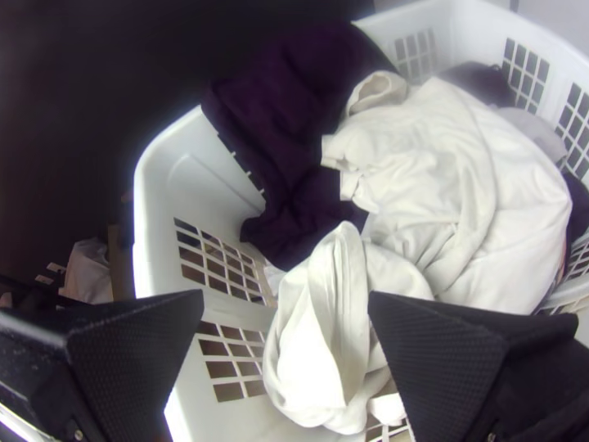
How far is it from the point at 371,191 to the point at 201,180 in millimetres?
217

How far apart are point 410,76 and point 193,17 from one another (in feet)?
1.06

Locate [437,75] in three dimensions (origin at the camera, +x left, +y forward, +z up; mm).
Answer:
(-226, 360, 228)

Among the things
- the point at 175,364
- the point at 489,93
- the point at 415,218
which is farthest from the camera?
the point at 489,93

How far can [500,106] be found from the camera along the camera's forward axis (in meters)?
0.29

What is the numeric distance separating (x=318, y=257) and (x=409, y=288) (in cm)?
7.4

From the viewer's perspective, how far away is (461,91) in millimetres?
317

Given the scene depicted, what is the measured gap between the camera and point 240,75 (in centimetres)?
29.6

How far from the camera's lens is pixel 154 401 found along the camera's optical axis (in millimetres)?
65

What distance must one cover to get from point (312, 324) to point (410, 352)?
0.366ft

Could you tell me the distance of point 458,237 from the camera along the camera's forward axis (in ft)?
0.73

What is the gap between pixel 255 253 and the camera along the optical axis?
0.43 meters

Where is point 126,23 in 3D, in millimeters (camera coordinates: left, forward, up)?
(207, 241, 251)

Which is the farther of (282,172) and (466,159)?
(282,172)

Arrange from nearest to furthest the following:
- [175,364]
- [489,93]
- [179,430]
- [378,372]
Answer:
[175,364] < [179,430] < [378,372] < [489,93]

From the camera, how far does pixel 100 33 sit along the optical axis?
23.1cm

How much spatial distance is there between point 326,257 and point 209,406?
145 mm

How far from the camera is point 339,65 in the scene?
299 millimetres

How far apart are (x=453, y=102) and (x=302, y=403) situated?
1.244 feet

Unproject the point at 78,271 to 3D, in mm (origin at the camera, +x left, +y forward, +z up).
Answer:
(931, 947, -214)

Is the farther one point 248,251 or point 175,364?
point 248,251

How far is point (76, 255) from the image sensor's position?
95.8cm
